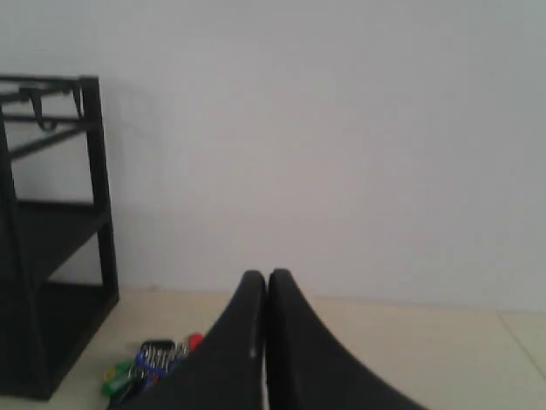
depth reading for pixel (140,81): 63 cm
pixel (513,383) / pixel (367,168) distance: 35 cm
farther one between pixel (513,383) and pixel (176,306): pixel (176,306)
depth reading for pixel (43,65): 62 cm
